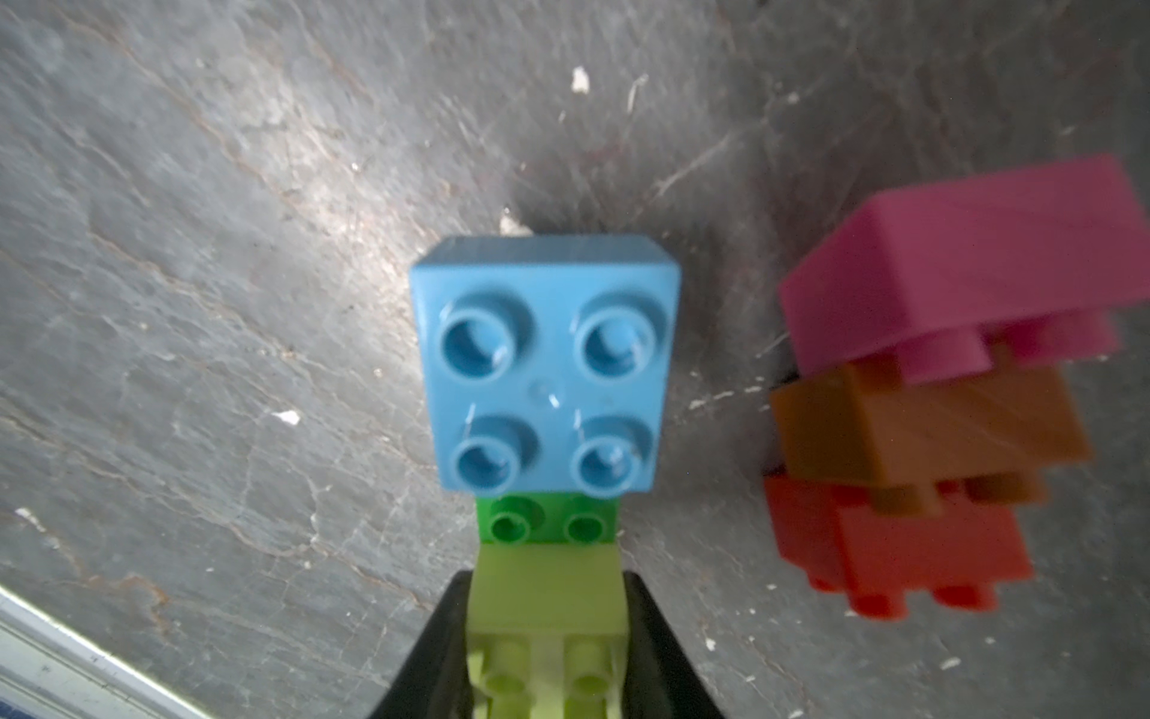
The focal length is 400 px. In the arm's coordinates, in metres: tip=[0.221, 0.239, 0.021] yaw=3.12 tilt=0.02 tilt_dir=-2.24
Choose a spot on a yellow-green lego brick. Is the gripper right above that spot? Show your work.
Yellow-green lego brick: pixel (548, 595)
Where the gripper would land: (556, 590)
Offset right in the image ≈ -0.002 m
Offset up in the image ≈ 0.013 m
Image right, in the arm's axes = (cos(yaw), sin(yaw)) = (cos(3.12), sin(3.12)) = (-1.000, 0.022)
Image up, in the arm's axes = (-sin(yaw), cos(yaw)) = (-0.022, -1.000)
Move = offset right * image right + offset up * image up = -0.002 * (-1.000, 0.022) + 0.013 * (-0.022, -1.000) = (0.002, -0.013) m
New position = tip + move = (0.221, 0.239) + (0.002, -0.013) = (0.223, 0.226) m
Distance to move = sqrt(0.002^2 + (-0.013)^2) = 0.013 m
Lined up (within 0.02 m)? 0.013 < 0.02, so yes
